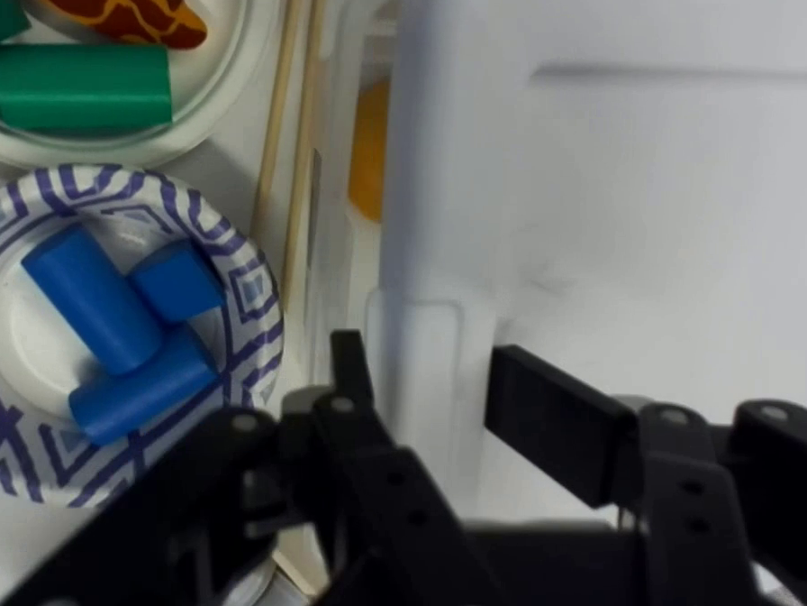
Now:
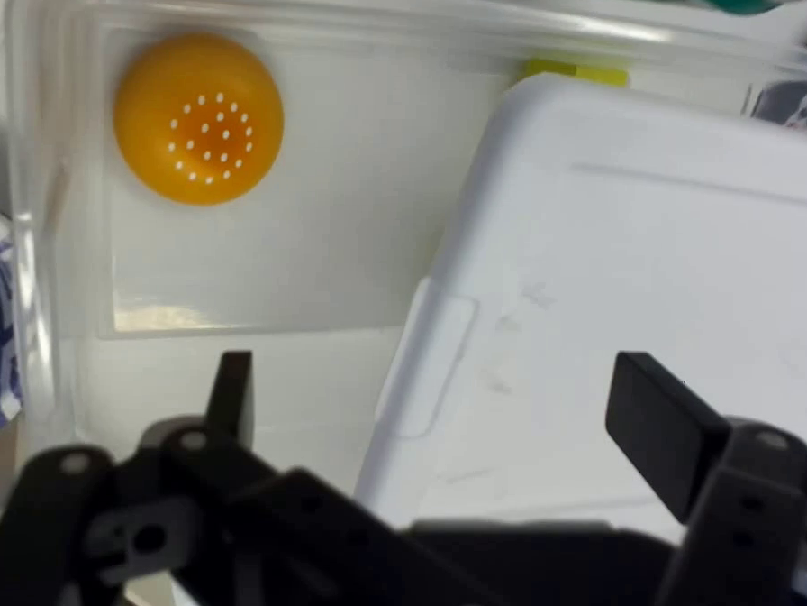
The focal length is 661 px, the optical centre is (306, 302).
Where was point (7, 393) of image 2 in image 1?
hidden
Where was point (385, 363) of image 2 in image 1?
hidden
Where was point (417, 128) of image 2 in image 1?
hidden
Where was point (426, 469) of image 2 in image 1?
hidden
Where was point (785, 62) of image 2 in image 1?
out of view
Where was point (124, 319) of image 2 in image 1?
hidden
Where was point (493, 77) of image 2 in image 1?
hidden
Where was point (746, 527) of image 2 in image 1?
on the gripper
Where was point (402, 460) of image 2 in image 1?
hidden
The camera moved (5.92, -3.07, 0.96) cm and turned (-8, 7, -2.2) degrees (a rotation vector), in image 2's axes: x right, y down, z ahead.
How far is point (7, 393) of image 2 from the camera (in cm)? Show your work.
Match in image 1: hidden, so can't triangulate
Estimated depth ≈ 27.6 cm
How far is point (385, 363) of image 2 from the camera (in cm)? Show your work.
Match in image 1: hidden, so can't triangulate
Estimated depth ≈ 38.7 cm
